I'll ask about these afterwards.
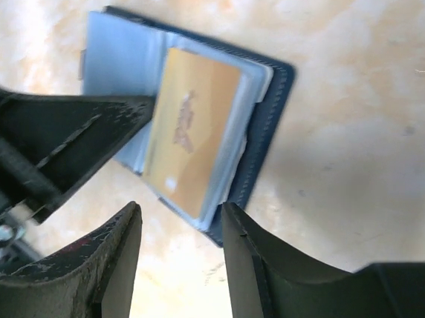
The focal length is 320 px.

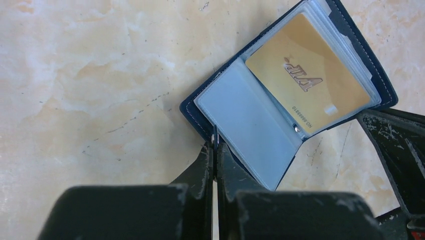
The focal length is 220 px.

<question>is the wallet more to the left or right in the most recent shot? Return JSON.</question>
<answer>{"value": "right"}</answer>
